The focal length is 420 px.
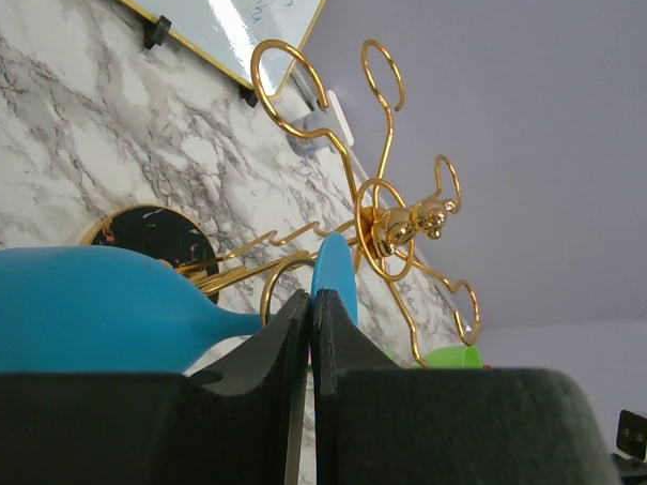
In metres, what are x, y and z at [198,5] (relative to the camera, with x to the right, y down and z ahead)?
(-0.149, -0.281, 0.500)

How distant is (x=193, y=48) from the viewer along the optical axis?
517mm

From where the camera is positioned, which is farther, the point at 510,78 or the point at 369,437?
the point at 510,78

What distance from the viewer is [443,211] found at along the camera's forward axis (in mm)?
241

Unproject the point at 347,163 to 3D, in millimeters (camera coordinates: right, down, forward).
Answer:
(13, -45, 239)

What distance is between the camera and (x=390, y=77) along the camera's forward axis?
2.265ft

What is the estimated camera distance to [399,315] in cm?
84.7

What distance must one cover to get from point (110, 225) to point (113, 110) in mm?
133

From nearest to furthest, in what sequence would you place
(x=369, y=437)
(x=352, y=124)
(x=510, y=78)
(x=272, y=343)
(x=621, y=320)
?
(x=369, y=437), (x=272, y=343), (x=510, y=78), (x=352, y=124), (x=621, y=320)

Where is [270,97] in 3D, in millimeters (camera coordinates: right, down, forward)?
(-78, -210, 611)

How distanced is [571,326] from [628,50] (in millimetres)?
681

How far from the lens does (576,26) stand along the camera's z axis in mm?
551

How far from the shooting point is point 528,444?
29 millimetres

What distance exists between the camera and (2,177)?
36.0 centimetres

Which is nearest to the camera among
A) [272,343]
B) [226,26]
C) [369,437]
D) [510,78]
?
[369,437]

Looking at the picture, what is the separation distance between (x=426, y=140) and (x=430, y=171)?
7.1 cm

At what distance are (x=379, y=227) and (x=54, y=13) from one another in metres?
0.40

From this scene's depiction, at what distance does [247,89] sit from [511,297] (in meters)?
0.78

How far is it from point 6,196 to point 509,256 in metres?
0.87

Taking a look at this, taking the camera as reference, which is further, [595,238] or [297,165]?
[595,238]

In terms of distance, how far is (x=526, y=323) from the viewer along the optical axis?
42.01 inches

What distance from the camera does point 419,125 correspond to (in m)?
0.74

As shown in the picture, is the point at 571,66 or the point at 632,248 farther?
the point at 632,248
